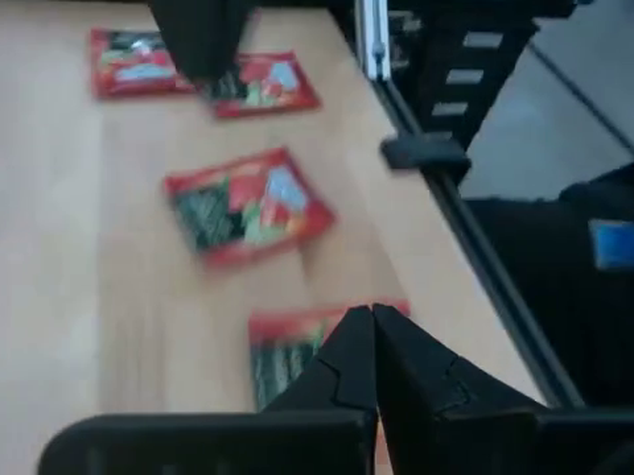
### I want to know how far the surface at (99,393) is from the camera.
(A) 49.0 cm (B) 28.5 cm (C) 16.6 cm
C

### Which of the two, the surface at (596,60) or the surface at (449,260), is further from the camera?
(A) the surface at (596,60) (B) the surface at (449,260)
A

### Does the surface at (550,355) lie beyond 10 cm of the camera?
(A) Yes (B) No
A

